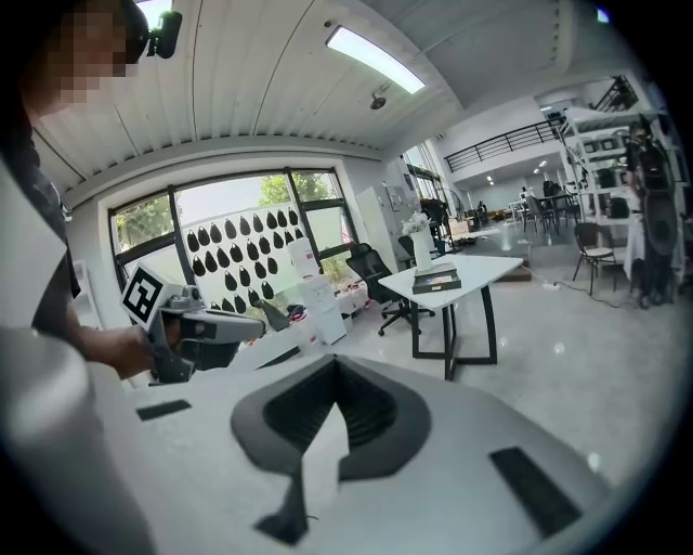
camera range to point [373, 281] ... 179.8 centimeters
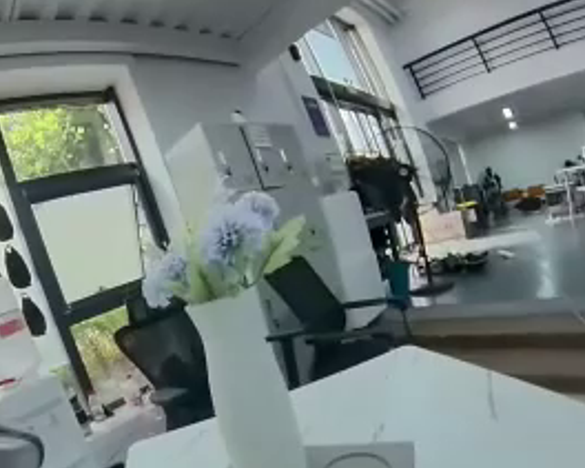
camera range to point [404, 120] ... 683.3 centimeters
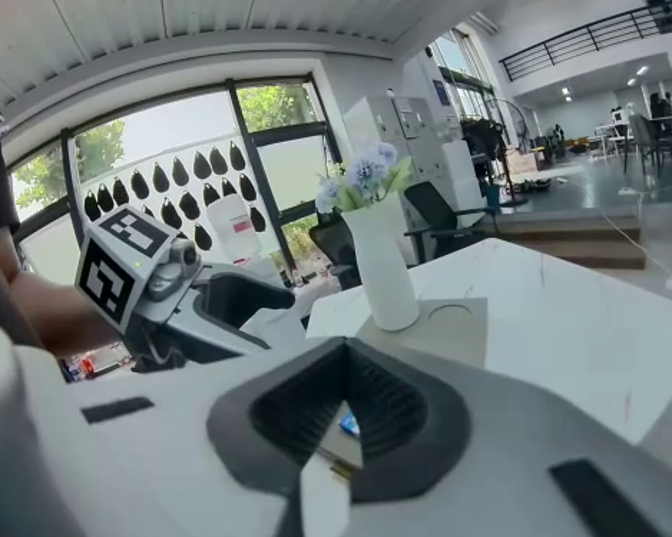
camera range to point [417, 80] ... 229.2 centimeters
